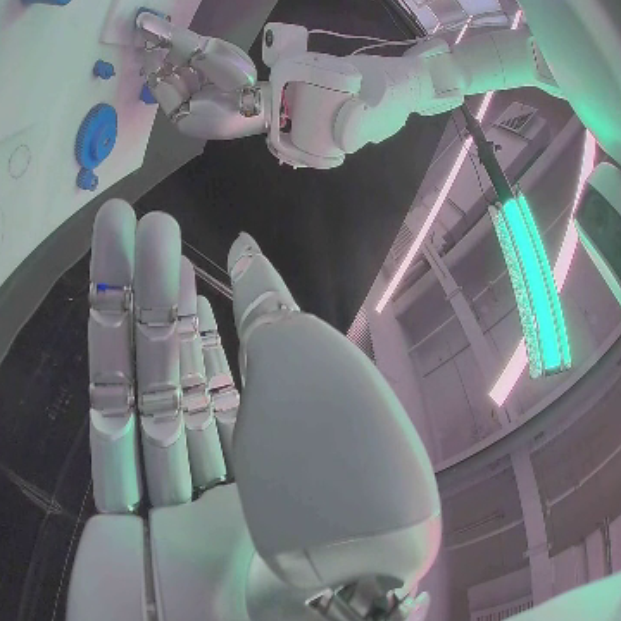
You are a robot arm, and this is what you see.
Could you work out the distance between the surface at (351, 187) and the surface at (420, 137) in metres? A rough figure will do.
0.6

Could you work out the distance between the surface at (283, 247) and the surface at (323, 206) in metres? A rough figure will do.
0.3

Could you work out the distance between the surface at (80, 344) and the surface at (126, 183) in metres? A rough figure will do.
0.6

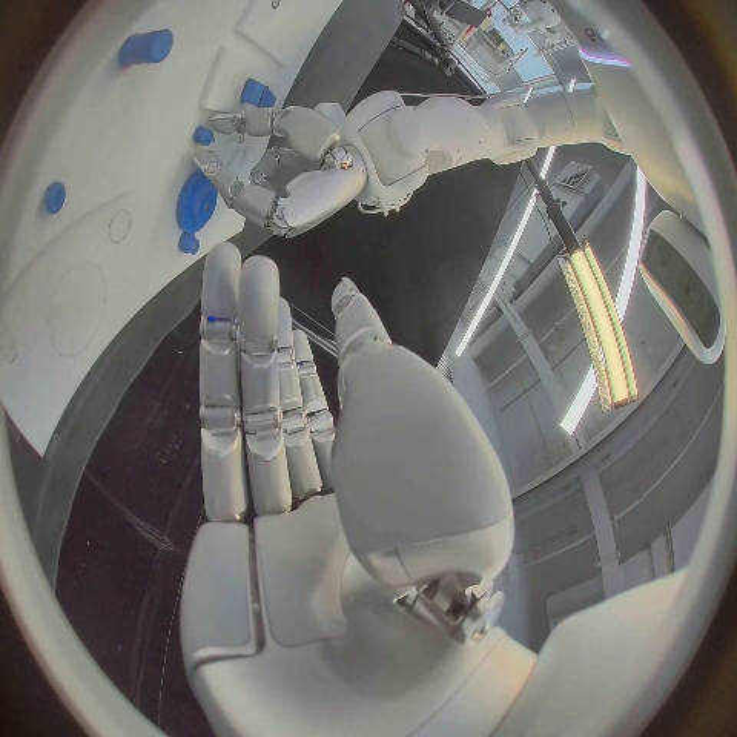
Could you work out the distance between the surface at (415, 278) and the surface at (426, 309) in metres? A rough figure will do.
0.2

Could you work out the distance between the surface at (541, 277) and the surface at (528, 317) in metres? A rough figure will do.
0.6

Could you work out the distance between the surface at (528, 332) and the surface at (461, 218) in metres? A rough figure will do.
1.6

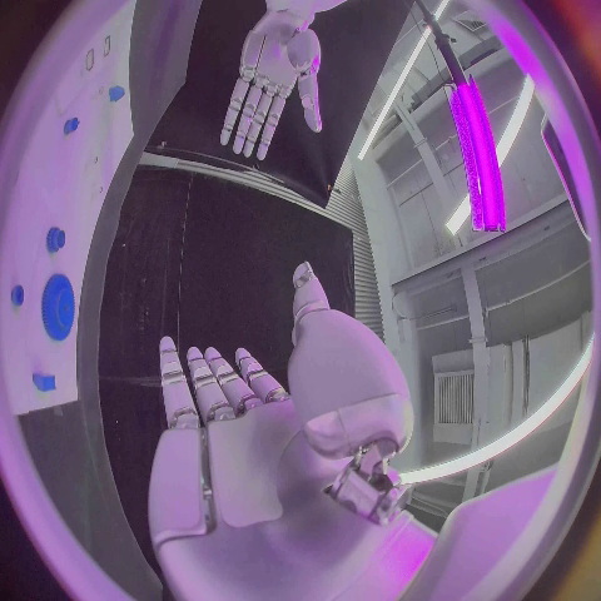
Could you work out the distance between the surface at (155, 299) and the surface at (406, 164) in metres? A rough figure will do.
3.3

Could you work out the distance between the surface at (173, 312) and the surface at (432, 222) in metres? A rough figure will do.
3.1

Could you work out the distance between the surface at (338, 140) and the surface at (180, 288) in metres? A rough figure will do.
1.3

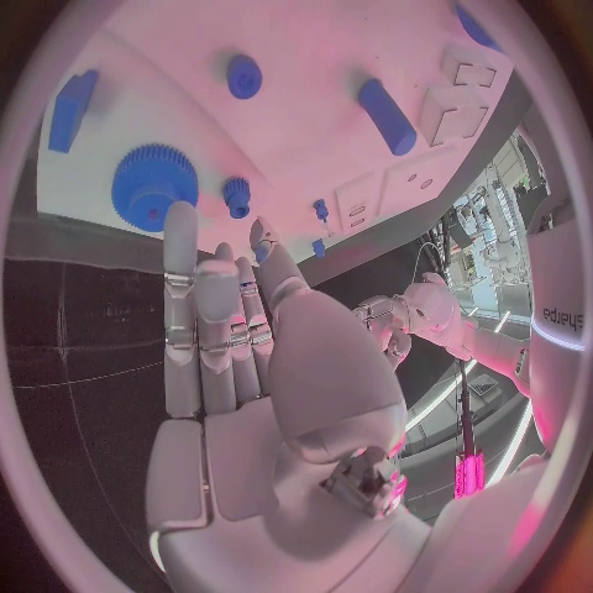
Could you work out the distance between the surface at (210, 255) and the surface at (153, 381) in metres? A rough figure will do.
0.6

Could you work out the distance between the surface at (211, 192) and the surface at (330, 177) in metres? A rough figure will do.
0.1

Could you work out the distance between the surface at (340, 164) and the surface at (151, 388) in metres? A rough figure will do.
0.8

